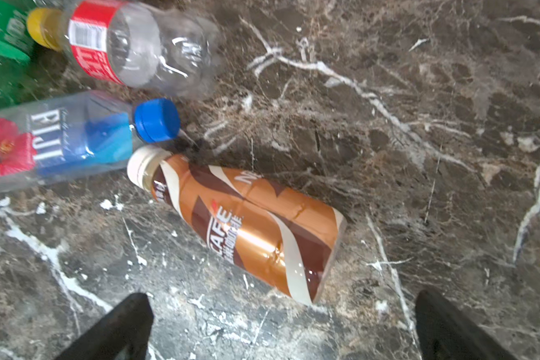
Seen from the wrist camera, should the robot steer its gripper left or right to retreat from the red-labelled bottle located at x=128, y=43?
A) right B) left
A) right
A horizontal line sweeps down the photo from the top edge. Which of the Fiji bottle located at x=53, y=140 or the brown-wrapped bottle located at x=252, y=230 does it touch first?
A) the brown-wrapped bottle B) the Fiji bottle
B) the Fiji bottle
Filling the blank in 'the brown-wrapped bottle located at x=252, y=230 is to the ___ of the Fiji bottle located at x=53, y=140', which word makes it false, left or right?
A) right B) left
B) left
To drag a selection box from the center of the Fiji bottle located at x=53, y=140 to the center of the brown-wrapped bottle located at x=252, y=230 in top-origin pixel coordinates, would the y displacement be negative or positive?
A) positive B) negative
A) positive
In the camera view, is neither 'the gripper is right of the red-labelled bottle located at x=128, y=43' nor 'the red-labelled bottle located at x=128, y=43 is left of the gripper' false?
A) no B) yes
B) yes
